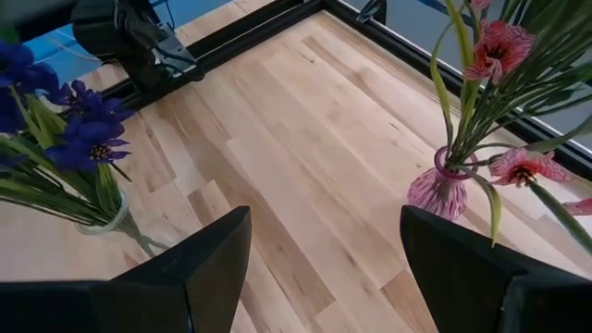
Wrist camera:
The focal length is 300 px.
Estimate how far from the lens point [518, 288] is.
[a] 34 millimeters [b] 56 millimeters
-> b
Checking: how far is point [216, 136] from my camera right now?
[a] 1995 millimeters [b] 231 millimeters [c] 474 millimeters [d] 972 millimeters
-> c
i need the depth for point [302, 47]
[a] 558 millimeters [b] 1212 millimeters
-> a
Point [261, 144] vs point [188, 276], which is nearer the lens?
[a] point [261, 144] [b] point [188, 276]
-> b
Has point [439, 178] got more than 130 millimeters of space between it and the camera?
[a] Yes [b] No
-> a
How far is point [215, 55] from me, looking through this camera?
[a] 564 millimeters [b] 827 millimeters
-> a
